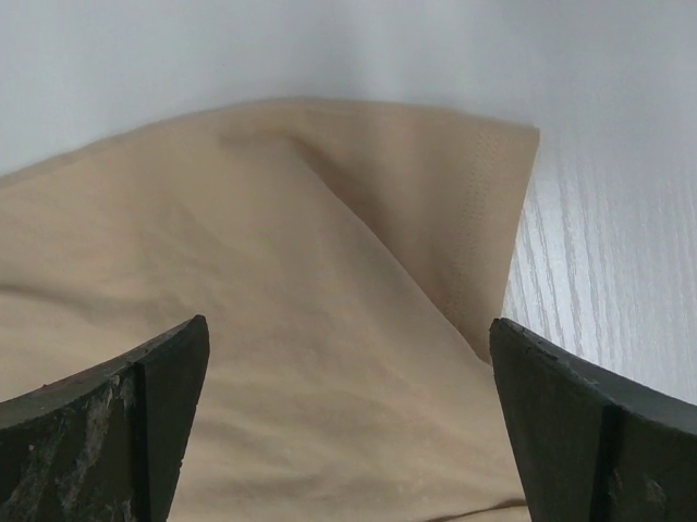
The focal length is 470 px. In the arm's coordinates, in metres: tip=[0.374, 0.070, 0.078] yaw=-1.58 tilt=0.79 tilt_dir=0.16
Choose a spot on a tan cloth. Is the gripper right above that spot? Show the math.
Tan cloth: at (301, 218)
Going straight down, the gripper lands at: (374, 297)
Offset right in the picture ~ -0.032 m
Offset up in the picture ~ 0.035 m
Picture right, in the arm's axes = (cos(yaw), sin(yaw)) = (cos(-1.58), sin(-1.58)) = (-0.009, -1.000)
Picture up, in the arm's axes = (-sin(yaw), cos(yaw)) = (1.000, -0.009)
Move = offset right * picture right + offset up * picture up = -0.032 * (-0.009, -1.000) + 0.035 * (1.000, -0.009) = (0.035, 0.032) m
New position = tip + move = (0.374, 0.070) + (0.035, 0.032) = (0.409, 0.102) m
Length of the move = sqrt(0.035**2 + 0.032**2) = 0.047 m
Lined up (within 0.02 m)? 0.047 >= 0.02, so no
